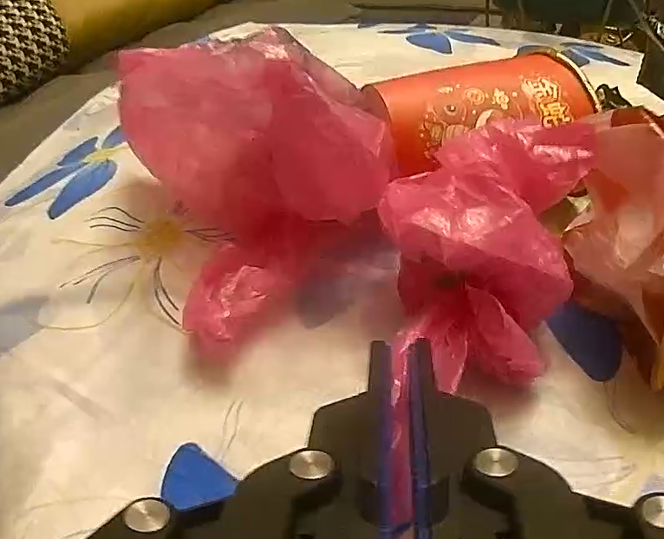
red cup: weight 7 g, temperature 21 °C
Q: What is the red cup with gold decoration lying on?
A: The floral-patterned tablecloth
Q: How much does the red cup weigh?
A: The red cup weighs 7 g.
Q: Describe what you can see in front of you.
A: A white tablecloth with blue flowers covers a surface, and crumpled pink plastic bags lie on it near a red paper cup tipped on its side. Your black gripper is at the bottom with its jaws close together around a bit of pink plastic. More crumpled, see-through plastic is at the right edge.
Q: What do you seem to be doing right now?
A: Picking up a crumpled pink plastic bag
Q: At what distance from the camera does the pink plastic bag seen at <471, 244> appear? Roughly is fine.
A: about 0.13 m
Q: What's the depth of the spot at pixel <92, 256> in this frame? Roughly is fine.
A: about 0.20 m
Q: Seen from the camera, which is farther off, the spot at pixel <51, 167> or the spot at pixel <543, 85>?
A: the spot at pixel <51, 167>
